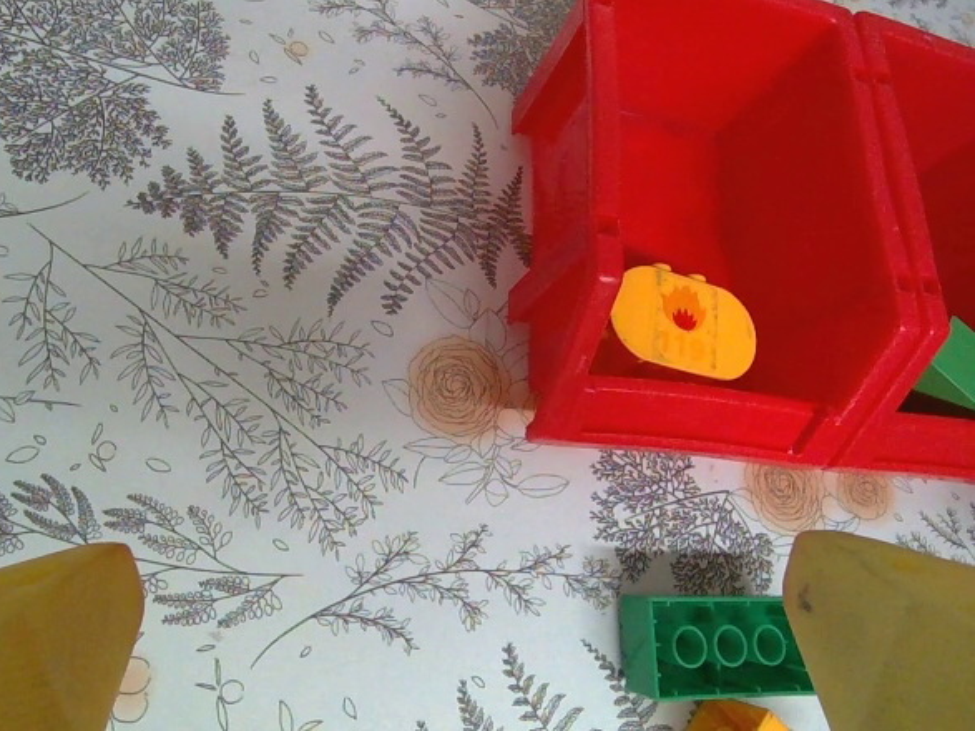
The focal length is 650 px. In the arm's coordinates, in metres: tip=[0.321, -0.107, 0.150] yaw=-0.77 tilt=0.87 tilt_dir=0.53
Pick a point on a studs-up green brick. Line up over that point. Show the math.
Studs-up green brick: at (693, 648)
Where the gripper would land: (338, 582)
Offset right in the image ≈ 0.118 m
Offset up in the image ≈ -0.023 m
Image right, in the arm's axes = (cos(yaw), sin(yaw)) = (cos(-0.77), sin(-0.77)) = (0.718, -0.696)
Image up, in the arm's axes = (-sin(yaw), cos(yaw)) = (0.696, 0.718)
Move = offset right × image right + offset up × image up = 0.118 × (0.718, -0.696) + (-0.023) × (0.696, 0.718) = (0.069, -0.099) m
New position = tip + move = (0.321, -0.107) + (0.069, -0.099) = (0.390, -0.206) m
Distance to move = √(0.069² + (-0.099)²) = 0.121 m
Already lined up (within 0.02 m)? 0.121 ≥ 0.02, so no
